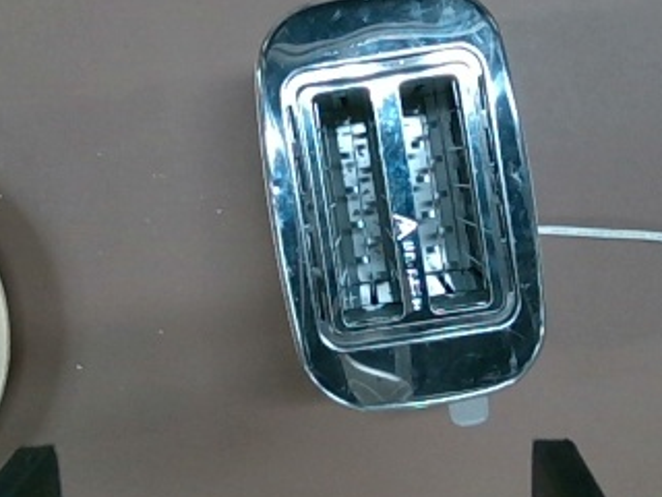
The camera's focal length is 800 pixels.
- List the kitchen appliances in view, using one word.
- Toaster
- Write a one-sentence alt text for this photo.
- A shiny two-slot toaster seen from above on a brownish surface, with gripper fingers at the bottom edge.
- Please tell me the depth of the toaster near <398, 193> as seen from the camera.
- Approximately 47.6 centimeters
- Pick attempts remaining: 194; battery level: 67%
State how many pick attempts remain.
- There are 194 pick attempts remaining.
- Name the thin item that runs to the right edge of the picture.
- A white cable
